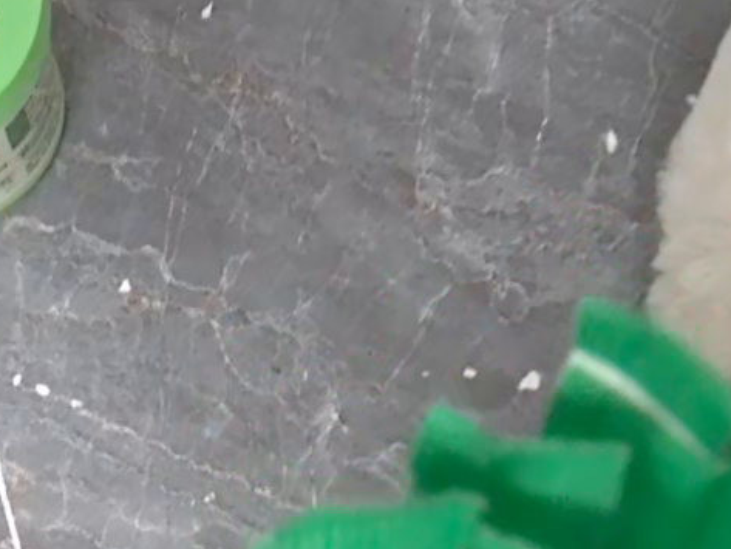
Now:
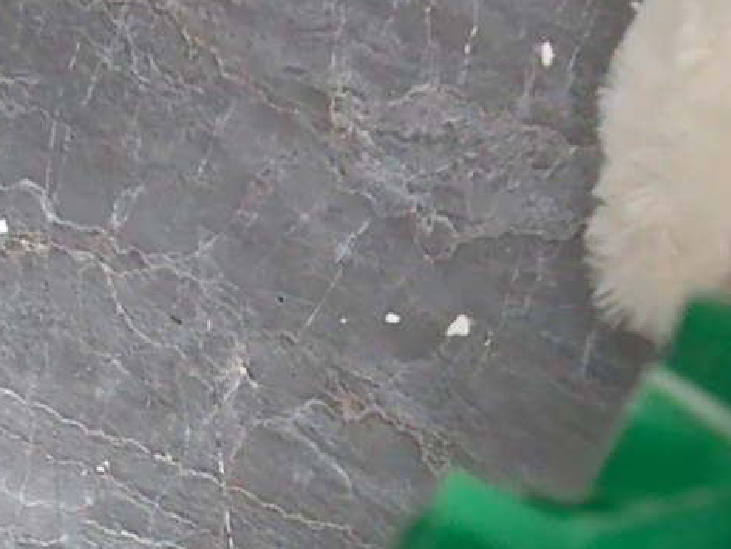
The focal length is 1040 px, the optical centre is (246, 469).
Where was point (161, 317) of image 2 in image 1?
[263, 367]
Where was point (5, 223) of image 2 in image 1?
[128, 283]
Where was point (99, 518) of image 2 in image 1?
[205, 544]
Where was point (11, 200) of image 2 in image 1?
[134, 263]
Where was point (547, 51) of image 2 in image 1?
[611, 139]
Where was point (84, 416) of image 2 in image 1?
[193, 453]
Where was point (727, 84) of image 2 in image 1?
out of view
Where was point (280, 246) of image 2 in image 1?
[369, 307]
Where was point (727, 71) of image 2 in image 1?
out of view
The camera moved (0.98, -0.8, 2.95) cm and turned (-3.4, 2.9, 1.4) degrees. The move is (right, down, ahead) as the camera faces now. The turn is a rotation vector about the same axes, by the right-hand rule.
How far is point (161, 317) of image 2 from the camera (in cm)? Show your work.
Same point in image 1: (263, 367)
Lens distortion: small, but non-square pixels can throw off triangulation
Depth ~ 24.4 cm
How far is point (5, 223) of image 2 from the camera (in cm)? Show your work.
Same point in image 1: (128, 283)
Lens distortion: small, but non-square pixels can throw off triangulation
Depth ~ 24.4 cm
